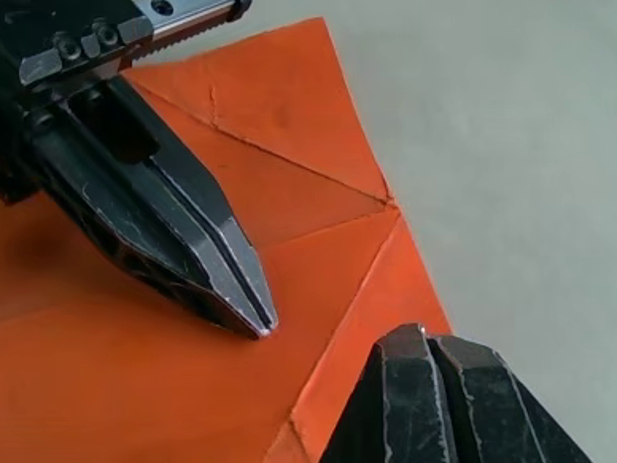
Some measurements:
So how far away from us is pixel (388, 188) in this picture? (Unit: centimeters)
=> about 19.2 centimeters
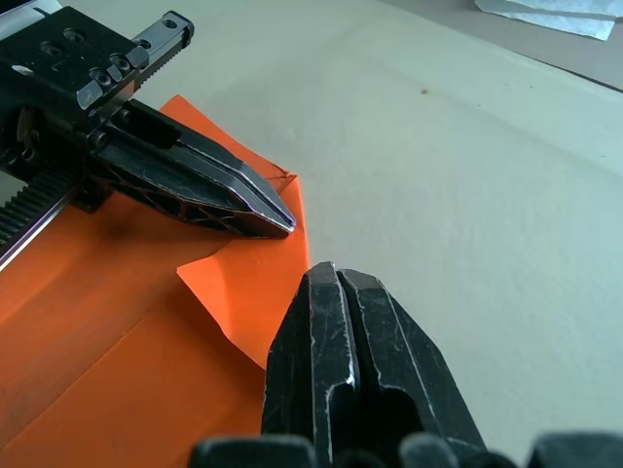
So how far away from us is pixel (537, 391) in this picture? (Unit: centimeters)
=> about 11.9 centimeters
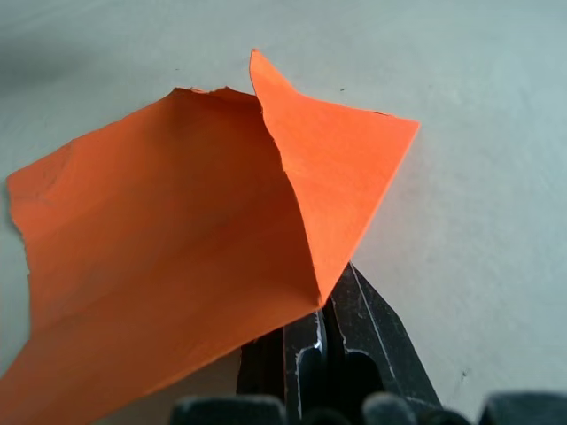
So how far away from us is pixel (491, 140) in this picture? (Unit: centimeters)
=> about 12.4 centimeters
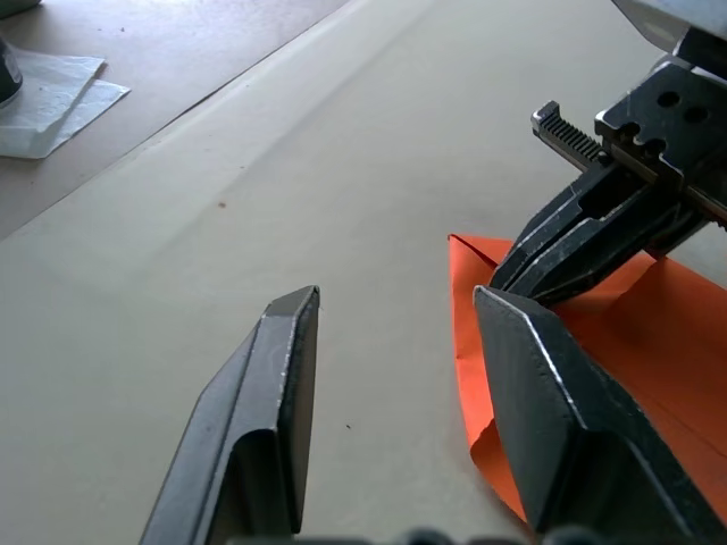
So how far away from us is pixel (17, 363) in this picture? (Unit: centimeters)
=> about 14.7 centimeters
